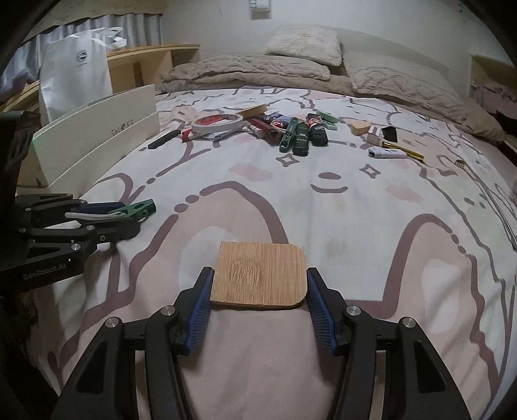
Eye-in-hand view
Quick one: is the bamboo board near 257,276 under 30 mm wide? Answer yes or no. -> no
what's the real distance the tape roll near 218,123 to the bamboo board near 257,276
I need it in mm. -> 292
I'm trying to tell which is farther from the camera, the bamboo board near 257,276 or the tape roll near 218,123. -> tape roll
